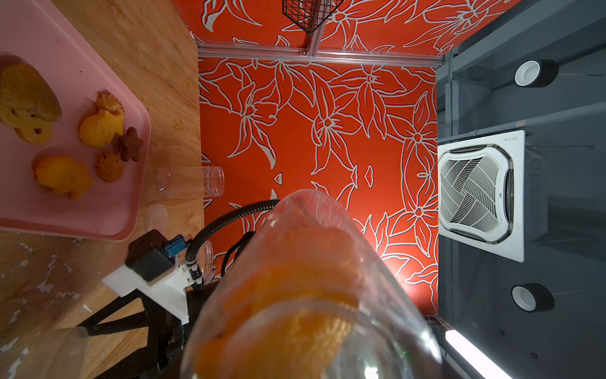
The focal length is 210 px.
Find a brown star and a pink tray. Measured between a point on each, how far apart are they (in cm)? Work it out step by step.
Brown star: at (130, 144), depth ≈ 32.9 cm
Pink tray: at (66, 210), depth ≈ 24.5 cm
Offset across the image ≈ 8.6 cm
Depth offset = 32.9 − 24.5 = 8.4 cm
Total distance = √(offset across the image² + depth offset²) = √(8.6² + 8.4²) = 12.0 cm
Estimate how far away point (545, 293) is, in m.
1.39
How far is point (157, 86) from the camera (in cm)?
44.4
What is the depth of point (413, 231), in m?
0.88
